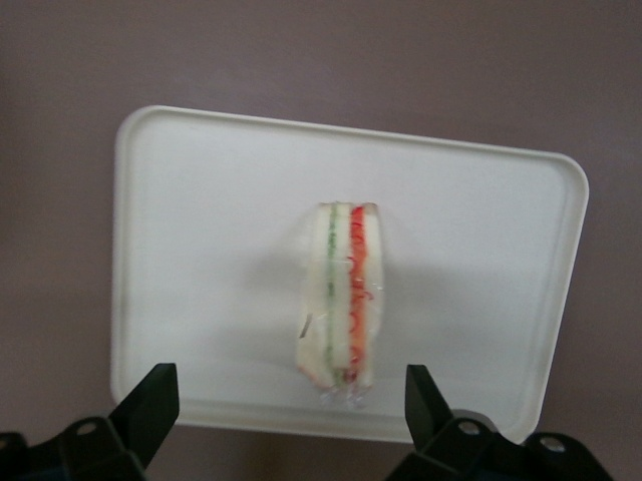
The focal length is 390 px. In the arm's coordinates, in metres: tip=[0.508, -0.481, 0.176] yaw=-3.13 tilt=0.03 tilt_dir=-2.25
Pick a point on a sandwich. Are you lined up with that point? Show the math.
Sandwich: pixel (343, 302)
Spot straight below the gripper: (302, 290)
Error right in the picture ≈ 0.028 m
Error up in the picture ≈ 0.000 m
Picture right, in the arm's axes = (cos(yaw), sin(yaw)) = (cos(-3.13), sin(-3.13)) = (-1.000, -0.012)
Picture up, in the arm's axes = (-sin(yaw), cos(yaw)) = (0.012, -1.000)
Move = error right × picture right + error up × picture up = 0.028 × (-1.000, -0.012) + 0.000 × (0.012, -1.000) = (-0.028, 0.000) m
Target = tip + move = (0.508, -0.481) + (-0.028, 0.000) = (0.480, -0.481) m
Length of the move = √((-0.028)² + 0.000²) = 0.028 m
Lined up (within 0.02 m)? 0.028 ≥ 0.02, so no
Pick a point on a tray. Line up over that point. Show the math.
Tray: pixel (202, 252)
Spot straight below the gripper: (302, 290)
Error right in the picture ≈ -0.085 m
Error up in the picture ≈ 0.026 m
Picture right, in the arm's axes = (cos(yaw), sin(yaw)) = (cos(-3.13), sin(-3.13)) = (-1.000, -0.012)
Picture up, in the arm's axes = (-sin(yaw), cos(yaw)) = (0.012, -1.000)
Move = error right × picture right + error up × picture up = -0.085 × (-1.000, -0.012) + 0.026 × (0.012, -1.000) = (0.085, -0.025) m
Target = tip + move = (0.508, -0.481) + (0.085, -0.025) = (0.593, -0.506) m
Length of the move = √(0.085² + (-0.025)²) = 0.089 m
Lined up already (within 0.02 m)? 0.089 ≥ 0.02, so no
